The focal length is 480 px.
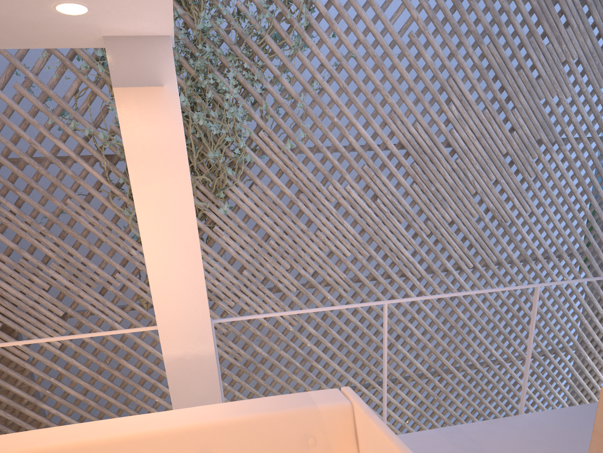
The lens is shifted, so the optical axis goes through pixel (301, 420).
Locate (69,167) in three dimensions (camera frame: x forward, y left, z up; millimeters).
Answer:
(2493, 1195, 1304)

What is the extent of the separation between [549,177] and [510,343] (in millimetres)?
1178

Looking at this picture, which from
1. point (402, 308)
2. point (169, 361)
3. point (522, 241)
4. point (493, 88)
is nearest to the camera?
point (169, 361)

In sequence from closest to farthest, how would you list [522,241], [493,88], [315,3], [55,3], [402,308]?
[55,3]
[315,3]
[493,88]
[522,241]
[402,308]

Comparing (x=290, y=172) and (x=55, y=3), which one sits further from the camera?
(x=290, y=172)

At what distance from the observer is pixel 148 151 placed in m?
1.19

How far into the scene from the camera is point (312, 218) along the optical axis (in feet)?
9.62

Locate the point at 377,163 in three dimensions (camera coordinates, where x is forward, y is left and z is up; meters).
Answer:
(4.13, -0.65, 2.20)

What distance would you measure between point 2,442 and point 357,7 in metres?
2.89

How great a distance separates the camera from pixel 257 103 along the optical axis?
2661mm

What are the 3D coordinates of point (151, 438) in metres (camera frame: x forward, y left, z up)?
(1.09, 0.34, -0.04)

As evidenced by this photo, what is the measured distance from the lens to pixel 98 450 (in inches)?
42.1

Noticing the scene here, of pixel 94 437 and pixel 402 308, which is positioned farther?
pixel 402 308

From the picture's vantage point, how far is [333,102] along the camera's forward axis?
279 centimetres

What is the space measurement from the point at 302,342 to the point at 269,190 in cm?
95

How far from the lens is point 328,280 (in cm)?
311

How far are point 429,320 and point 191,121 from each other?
2.89 m

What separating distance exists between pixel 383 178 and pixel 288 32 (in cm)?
91

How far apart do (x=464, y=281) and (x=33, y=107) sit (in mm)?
2743

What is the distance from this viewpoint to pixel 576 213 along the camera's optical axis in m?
3.54

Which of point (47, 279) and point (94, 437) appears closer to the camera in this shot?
point (94, 437)

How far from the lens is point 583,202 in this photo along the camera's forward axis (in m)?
3.52

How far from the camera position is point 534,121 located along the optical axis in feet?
10.4
